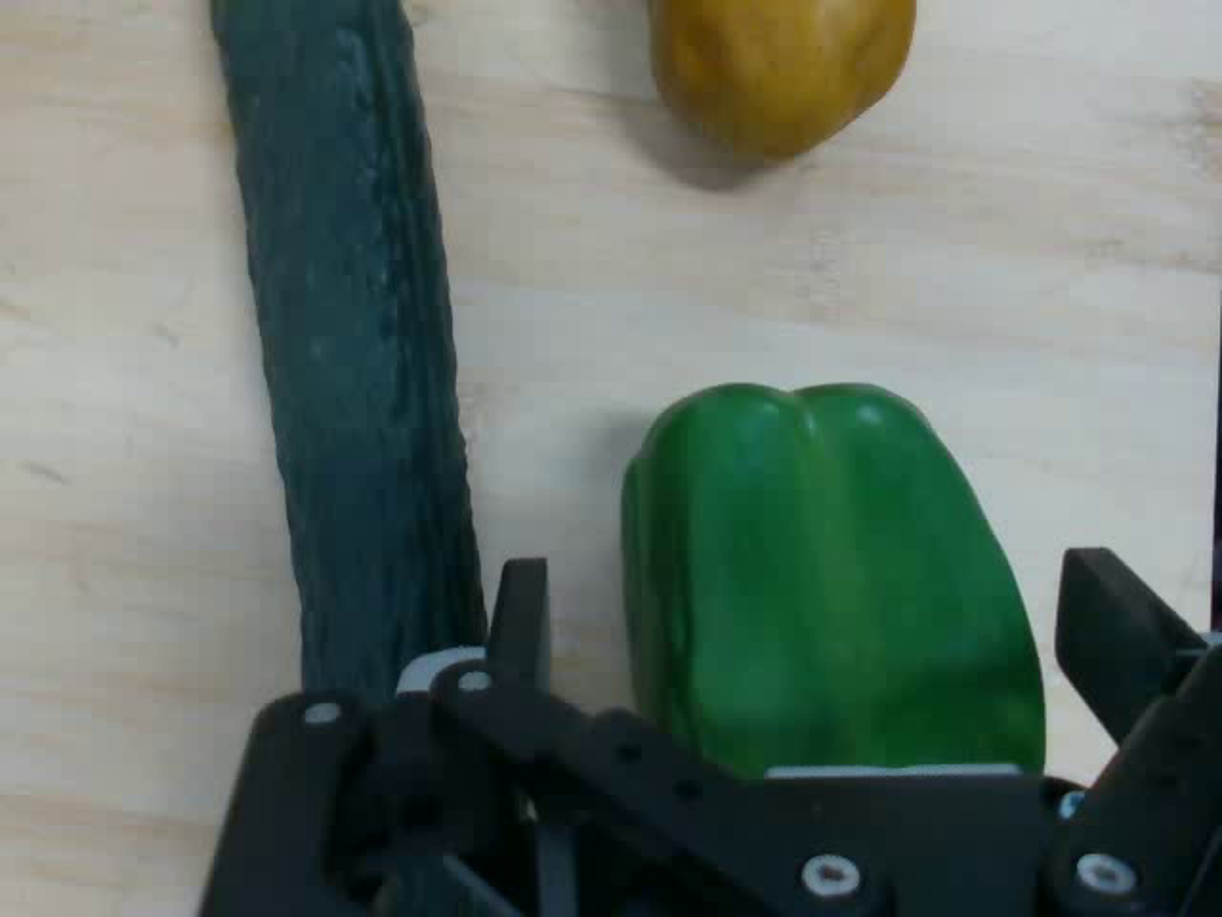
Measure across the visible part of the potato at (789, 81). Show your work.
Actual size: about 4.8 cm
Edges: (657, 81), (894, 81)
Size in pixels = 894 - 657 = 237 px
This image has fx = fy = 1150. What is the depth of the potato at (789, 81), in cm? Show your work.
Distance = focal length * actual size / size in pixels = 1150 * 4.8 / 237 = 23.3 cm
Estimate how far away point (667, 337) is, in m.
0.256
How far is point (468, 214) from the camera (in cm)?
26.1
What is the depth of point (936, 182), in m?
0.265
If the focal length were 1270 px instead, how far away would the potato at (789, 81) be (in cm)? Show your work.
Distance = focal length * actual size / size in pixels = 1270 * 4.8 / 237 = 25.7 cm
